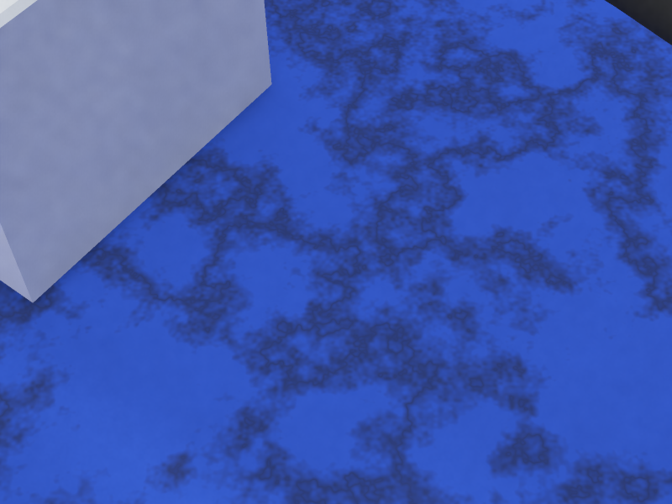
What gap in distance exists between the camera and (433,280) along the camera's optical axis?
0.372 m

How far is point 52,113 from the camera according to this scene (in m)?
0.330

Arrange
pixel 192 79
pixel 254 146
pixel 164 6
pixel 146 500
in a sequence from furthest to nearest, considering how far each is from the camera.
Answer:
1. pixel 254 146
2. pixel 192 79
3. pixel 164 6
4. pixel 146 500

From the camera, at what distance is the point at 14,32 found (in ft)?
0.989

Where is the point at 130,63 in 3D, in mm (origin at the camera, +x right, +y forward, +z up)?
(-62, 348, 57)

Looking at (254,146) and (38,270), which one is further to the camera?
(254,146)

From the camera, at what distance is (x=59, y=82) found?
0.326 metres

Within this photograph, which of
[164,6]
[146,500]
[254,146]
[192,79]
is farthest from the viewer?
[254,146]

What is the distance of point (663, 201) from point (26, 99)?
0.211 meters

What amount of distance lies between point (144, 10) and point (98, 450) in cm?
13.1

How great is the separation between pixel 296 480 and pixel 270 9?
0.665 feet

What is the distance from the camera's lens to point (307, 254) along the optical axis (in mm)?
379

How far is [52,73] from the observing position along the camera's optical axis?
12.65 inches

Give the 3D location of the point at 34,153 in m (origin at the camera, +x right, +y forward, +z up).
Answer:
(-0.087, 0.332, 0.029)

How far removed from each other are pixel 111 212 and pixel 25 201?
0.044 m

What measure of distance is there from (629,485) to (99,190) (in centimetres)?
18.6

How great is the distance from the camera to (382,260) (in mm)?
377

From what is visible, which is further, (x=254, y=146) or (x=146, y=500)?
(x=254, y=146)

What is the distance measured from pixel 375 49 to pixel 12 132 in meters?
0.164

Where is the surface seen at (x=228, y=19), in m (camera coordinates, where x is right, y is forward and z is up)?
(-0.036, 0.381, 0.077)

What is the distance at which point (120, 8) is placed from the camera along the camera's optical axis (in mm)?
332

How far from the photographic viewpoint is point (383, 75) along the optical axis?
1.407 feet
